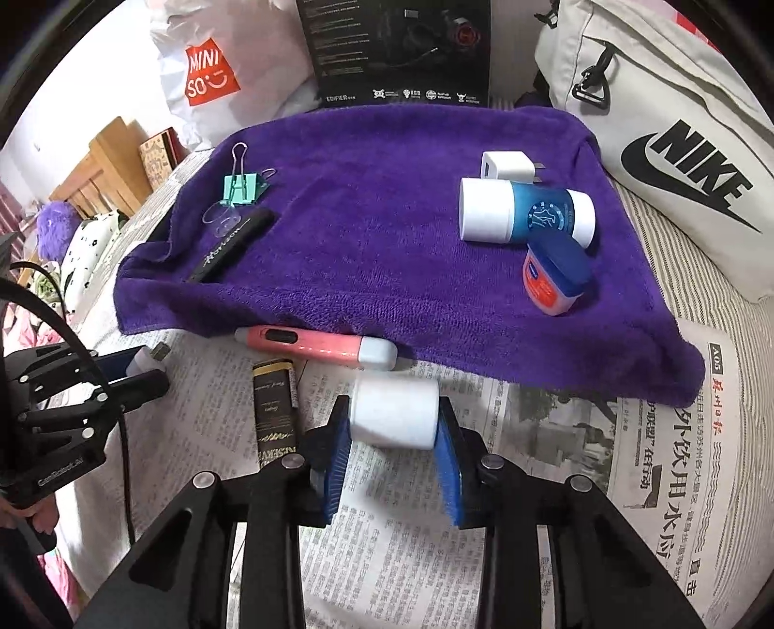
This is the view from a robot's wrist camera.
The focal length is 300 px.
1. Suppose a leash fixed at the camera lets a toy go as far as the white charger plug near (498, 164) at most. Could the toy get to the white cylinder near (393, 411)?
yes
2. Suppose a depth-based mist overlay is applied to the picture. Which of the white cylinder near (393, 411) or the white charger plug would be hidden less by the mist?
the white cylinder
